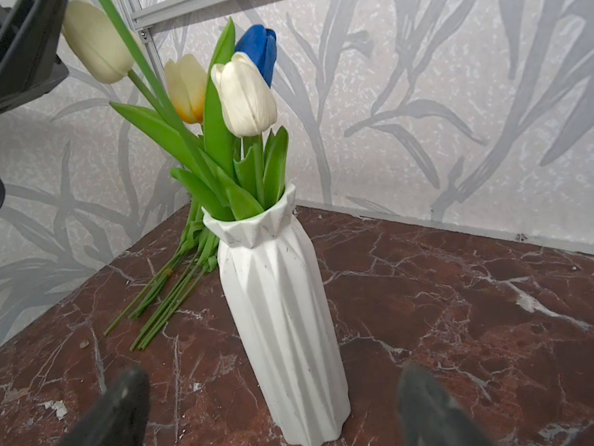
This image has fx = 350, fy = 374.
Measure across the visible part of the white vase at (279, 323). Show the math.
True size ~ 7.4 cm
Opposite edges: (240, 336), (328, 308)
Size in pixels = sqrt((328 - 240)**2 + (336 - 308)**2) = 92 px
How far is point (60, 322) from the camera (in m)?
0.591
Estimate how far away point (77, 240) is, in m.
0.740
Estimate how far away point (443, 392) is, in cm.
8.0
